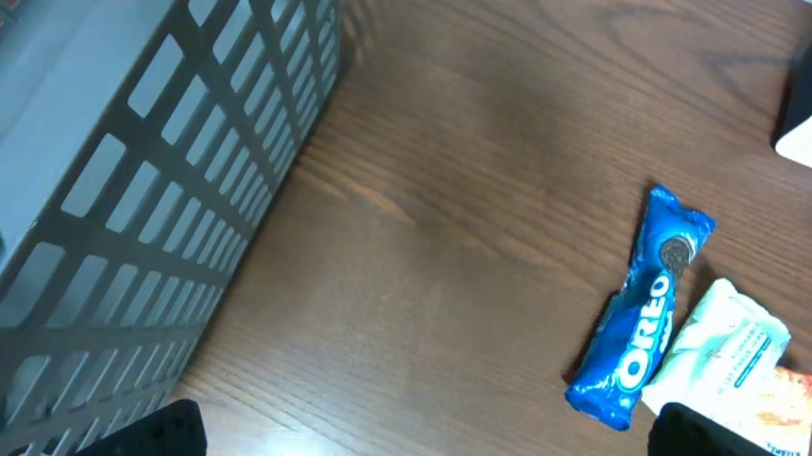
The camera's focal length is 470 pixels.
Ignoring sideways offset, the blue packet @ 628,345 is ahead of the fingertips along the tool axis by 20.9cm.
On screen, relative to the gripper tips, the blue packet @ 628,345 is higher.
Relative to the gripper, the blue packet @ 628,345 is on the right.
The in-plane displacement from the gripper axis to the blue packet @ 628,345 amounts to 14.9cm to the right and 13.3cm down.
